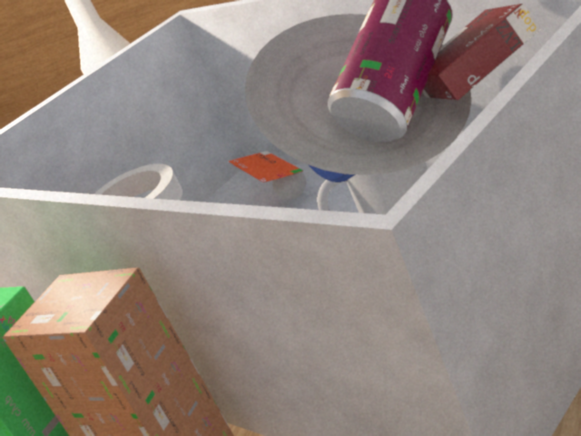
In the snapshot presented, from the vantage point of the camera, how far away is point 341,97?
0.67 meters

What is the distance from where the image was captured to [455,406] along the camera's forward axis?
505 mm

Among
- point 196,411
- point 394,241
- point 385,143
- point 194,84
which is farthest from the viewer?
point 194,84

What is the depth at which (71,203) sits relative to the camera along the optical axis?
66.0 centimetres

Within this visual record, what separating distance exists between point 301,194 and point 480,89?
10.32 inches

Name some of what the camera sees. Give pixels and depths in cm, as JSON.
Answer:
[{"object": "ball", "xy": [290, 185], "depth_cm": 100.2}, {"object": "card", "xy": [265, 166], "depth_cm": 101.5}]

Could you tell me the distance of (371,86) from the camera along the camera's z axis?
0.66 m

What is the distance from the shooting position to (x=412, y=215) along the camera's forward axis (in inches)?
18.03

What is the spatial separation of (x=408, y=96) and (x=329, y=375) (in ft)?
0.74

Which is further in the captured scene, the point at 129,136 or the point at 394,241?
the point at 129,136

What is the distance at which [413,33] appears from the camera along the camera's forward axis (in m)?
0.68

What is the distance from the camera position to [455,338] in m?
0.49

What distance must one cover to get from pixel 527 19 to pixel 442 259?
0.28m

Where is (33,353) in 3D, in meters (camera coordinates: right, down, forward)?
(-0.173, 0.091, 0.584)

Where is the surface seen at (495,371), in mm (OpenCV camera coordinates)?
(124, 93, 526)

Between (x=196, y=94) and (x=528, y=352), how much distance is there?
65.5 cm

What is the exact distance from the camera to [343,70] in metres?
0.68

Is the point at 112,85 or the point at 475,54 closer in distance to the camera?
the point at 475,54
